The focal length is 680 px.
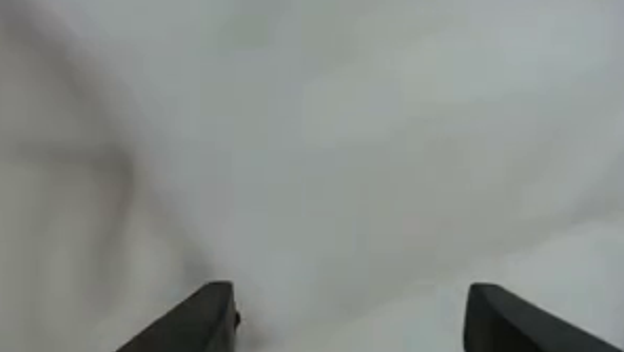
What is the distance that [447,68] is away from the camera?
0.873 ft

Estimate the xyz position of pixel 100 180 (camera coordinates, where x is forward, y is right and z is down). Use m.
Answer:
(0.254, -0.079, 0.002)

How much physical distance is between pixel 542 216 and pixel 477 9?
8.6 cm

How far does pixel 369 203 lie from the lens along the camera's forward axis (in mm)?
252

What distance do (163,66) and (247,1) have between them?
4.4 centimetres

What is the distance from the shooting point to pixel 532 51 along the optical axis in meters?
0.266

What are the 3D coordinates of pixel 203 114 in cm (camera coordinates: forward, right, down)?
(26.3, -4.2, -2.3)

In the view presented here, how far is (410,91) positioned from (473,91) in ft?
0.079

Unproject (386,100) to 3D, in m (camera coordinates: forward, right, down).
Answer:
(0.263, 0.029, -0.029)

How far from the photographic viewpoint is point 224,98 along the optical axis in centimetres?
26.5

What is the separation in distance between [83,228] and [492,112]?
15.8cm

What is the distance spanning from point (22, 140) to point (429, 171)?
0.154m

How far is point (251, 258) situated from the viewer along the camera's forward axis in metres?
0.245

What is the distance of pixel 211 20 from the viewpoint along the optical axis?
27.6cm

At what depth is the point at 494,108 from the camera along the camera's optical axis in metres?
0.259

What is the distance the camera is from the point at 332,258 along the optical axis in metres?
0.246

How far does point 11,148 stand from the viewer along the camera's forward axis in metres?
0.258

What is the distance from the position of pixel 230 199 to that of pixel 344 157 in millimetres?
45
